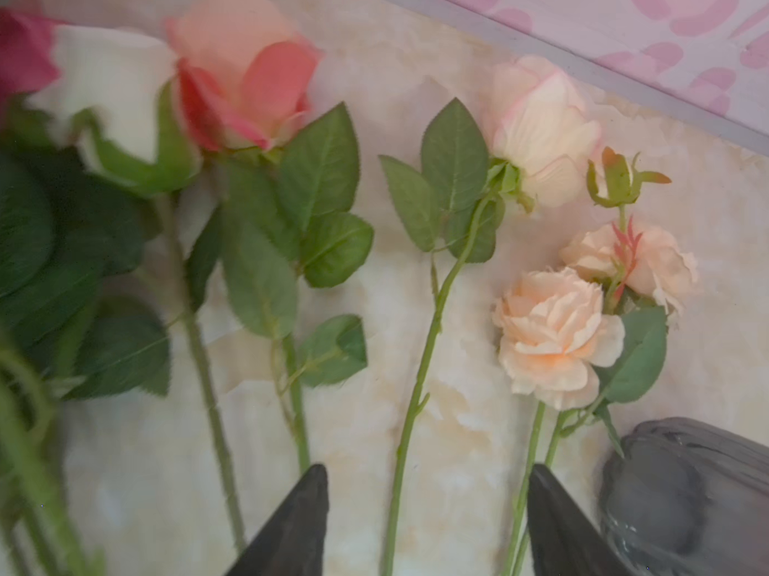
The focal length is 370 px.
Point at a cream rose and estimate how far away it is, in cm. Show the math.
Pixel: (540, 132)
Opposite edges: (490, 152), (585, 110)
Span in pixels = sqrt((585 - 490)^2 + (152 - 110)^2) = 104 px
Actual span ≈ 5.5 cm
Depth = focal length * actual span / span in pixels = 370 * 5.5 / 104 = 19.6 cm
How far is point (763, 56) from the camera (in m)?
0.273
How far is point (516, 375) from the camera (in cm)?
20.4
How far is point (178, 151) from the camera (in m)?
0.152
